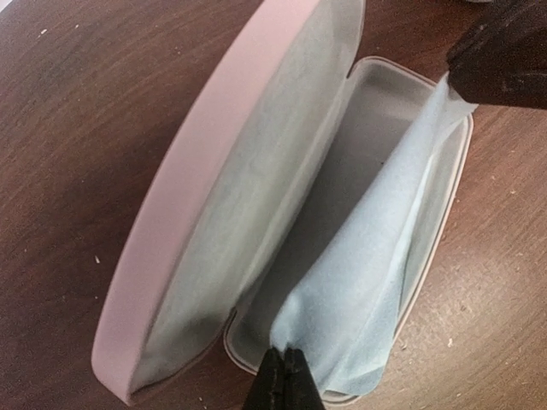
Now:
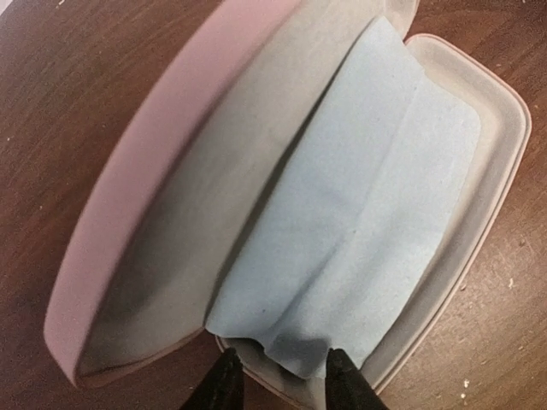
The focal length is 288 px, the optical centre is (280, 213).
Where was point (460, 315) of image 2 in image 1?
[400, 370]
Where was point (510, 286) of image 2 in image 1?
[449, 345]
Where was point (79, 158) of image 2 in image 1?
[61, 210]
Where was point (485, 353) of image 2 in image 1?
[424, 399]
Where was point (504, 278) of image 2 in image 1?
[444, 339]
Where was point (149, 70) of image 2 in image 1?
[125, 130]
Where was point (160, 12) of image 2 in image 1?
[137, 64]
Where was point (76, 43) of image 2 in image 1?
[56, 84]
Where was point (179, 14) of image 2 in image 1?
[156, 71]
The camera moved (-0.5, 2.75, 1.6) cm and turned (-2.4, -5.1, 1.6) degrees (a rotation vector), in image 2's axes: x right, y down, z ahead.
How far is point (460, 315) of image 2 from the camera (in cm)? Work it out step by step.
Match in image 1: (400, 370)
Lens distortion: too large to triangulate
Estimated depth: about 10.3 cm
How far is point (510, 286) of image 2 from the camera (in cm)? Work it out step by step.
Match in image 1: (449, 345)
Lens distortion: too large to triangulate
Estimated depth: about 9.9 cm
